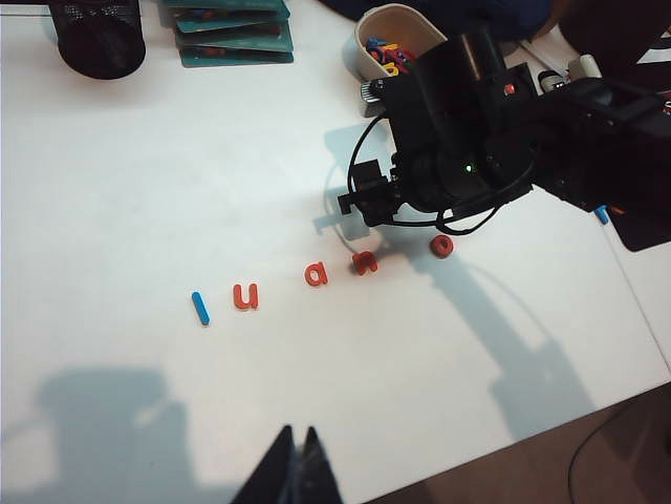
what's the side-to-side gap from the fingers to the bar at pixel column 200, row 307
Left 12.4 centimeters
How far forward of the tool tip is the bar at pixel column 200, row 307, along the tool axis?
~28.9 centimeters
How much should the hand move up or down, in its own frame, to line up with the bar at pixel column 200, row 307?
Down 17.3 centimeters
